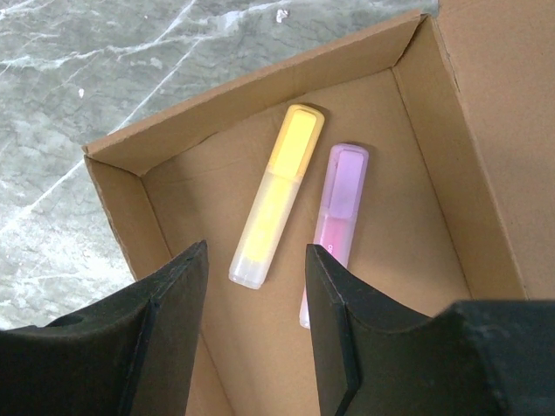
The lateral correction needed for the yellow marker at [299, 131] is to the right.
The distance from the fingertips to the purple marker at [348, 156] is 11 centimetres.
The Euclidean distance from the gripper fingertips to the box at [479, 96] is 13 centimetres.
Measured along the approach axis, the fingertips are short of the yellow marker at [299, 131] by 10 centimetres.
